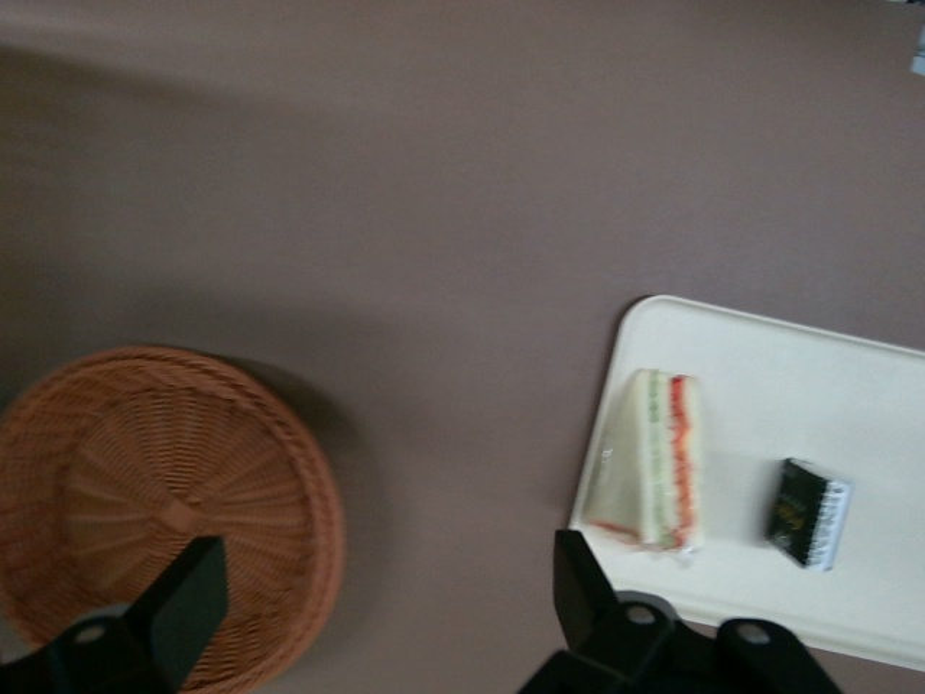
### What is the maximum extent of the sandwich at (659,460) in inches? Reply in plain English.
Roughly 5.7 inches.

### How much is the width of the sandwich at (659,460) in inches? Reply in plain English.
I'd estimate 3.1 inches.

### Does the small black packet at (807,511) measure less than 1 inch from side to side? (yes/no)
no

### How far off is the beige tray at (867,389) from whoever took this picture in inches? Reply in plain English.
18.1 inches or so.

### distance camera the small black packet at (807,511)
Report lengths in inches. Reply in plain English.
17.1 inches from the camera.

